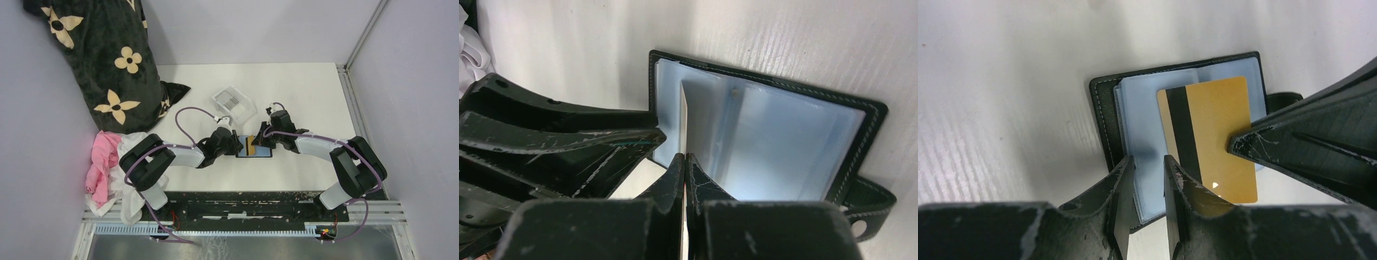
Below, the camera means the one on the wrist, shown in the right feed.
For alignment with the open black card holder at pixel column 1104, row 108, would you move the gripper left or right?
left
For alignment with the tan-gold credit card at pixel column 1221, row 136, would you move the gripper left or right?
right
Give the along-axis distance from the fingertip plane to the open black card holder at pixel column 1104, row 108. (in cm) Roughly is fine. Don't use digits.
two centimetres
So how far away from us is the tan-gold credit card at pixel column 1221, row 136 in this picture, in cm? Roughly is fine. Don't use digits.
fifteen centimetres
